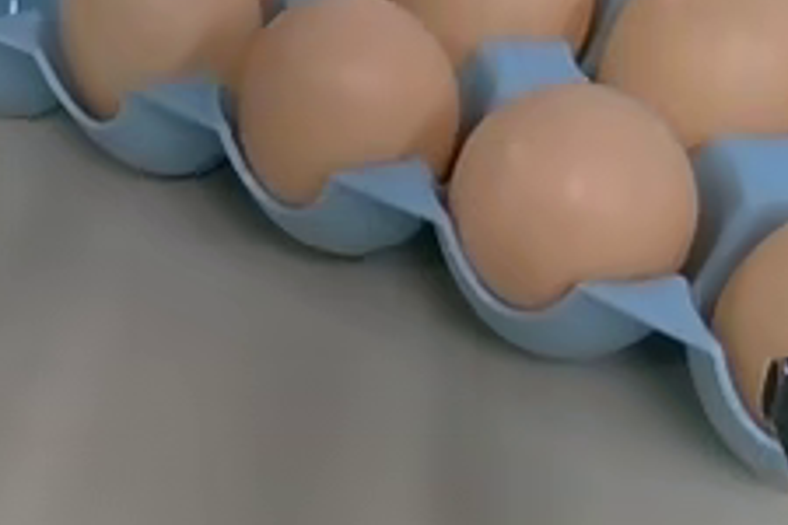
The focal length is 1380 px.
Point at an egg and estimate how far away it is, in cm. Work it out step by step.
Location: (576, 187)
Edge pixels: (457, 222), (687, 159)
Size in pixels = √((687 − 457)² + (222 − 159)²) = 238 px
Actual size ≈ 3.9 cm
Depth = focal length × actual size ÷ size in pixels = 1380 × 3.9 ÷ 238 = 22.6 cm
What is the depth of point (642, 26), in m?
0.265
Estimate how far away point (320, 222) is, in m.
0.255
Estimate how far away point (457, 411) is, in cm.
23.6
